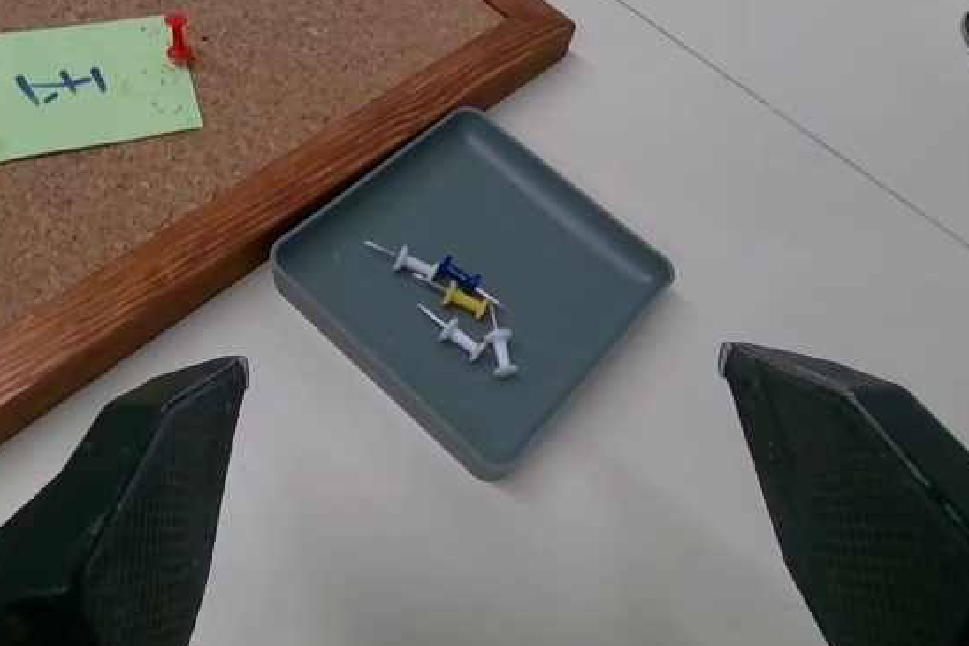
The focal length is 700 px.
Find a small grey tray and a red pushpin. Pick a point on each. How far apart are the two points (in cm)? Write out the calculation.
Small grey tray: at (467, 193), depth: about 23.0 cm
Red pushpin: at (179, 52), depth: about 22.2 cm
Offset in the image plane: about 10.3 cm
Depth offset = 23.0 - 22.2 = 0.8 cm
Total distance = sqrt(offset in the image plane^2 + depth offset^2) = sqrt(10.3^2 + 0.8^2) = 10.3 cm
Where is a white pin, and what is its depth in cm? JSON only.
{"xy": [451, 331], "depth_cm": 20.5}
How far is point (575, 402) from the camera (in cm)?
20.6
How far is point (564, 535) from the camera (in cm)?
18.6
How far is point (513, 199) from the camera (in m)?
0.23
